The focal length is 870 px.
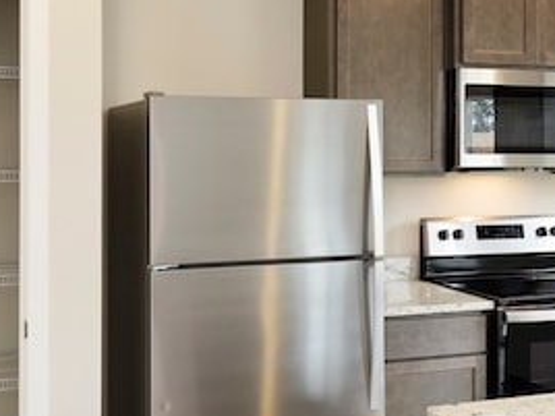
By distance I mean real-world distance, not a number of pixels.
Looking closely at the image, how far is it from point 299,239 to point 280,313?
0.82ft

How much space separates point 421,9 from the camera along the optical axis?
3.51 meters

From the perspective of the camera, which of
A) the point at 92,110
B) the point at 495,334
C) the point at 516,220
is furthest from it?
the point at 516,220

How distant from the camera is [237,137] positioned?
9.23ft

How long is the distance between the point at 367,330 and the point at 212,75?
1.28 metres

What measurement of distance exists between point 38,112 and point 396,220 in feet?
5.92

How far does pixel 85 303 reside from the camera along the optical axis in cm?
270

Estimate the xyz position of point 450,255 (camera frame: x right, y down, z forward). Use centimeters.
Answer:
(77, 21, 389)

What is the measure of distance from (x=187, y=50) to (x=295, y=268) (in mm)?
1151

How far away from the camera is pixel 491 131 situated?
3620 mm

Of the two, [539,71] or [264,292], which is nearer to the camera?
[264,292]

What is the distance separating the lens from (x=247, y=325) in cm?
285

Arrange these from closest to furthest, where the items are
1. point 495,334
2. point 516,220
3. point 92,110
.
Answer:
point 92,110 → point 495,334 → point 516,220

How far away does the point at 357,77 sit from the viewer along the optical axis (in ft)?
11.3

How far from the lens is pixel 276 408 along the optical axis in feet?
9.50

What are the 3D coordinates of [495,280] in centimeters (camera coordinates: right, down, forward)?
(96, 32, 385)

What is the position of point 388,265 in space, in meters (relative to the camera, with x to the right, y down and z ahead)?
(0.49, 0.25, 3.84)

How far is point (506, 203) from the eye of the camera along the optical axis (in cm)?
406

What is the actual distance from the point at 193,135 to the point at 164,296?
20.4 inches

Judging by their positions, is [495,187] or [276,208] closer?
[276,208]

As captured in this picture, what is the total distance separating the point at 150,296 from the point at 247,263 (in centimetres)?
33

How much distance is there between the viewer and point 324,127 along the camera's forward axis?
9.62 ft

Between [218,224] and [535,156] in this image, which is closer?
[218,224]
